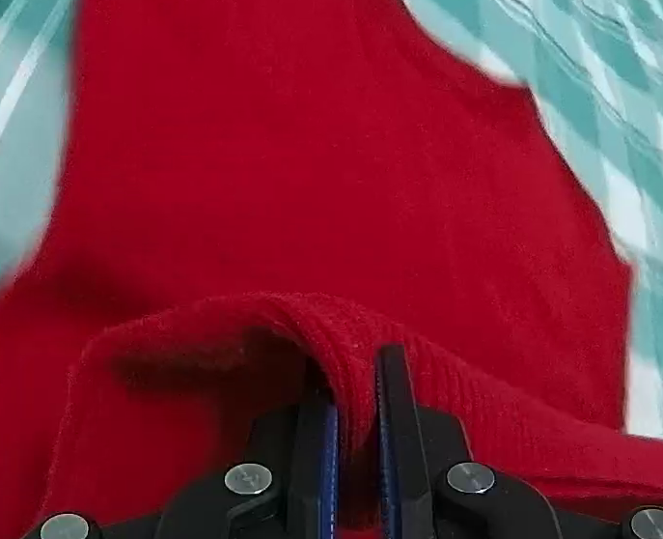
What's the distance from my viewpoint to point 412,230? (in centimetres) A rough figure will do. 27 cm.
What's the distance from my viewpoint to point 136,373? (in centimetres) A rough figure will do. 13 cm.
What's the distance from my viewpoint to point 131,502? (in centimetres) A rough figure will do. 12 cm.
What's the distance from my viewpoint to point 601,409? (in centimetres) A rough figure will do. 34 cm.
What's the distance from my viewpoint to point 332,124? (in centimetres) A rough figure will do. 26 cm.
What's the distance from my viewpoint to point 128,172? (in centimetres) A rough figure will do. 19 cm.
